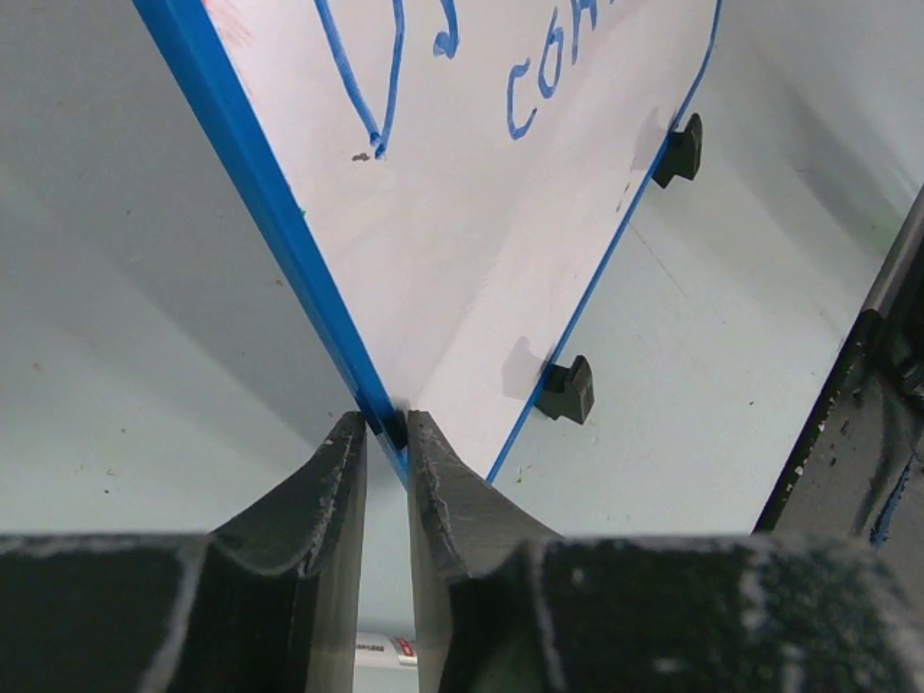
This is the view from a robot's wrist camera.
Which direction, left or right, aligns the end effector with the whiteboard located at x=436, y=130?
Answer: Right, as far as I can tell.
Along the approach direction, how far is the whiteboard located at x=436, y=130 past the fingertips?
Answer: 2.8 centimetres.
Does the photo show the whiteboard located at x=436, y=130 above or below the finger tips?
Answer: The whiteboard located at x=436, y=130 appears above the finger tips in the photo.
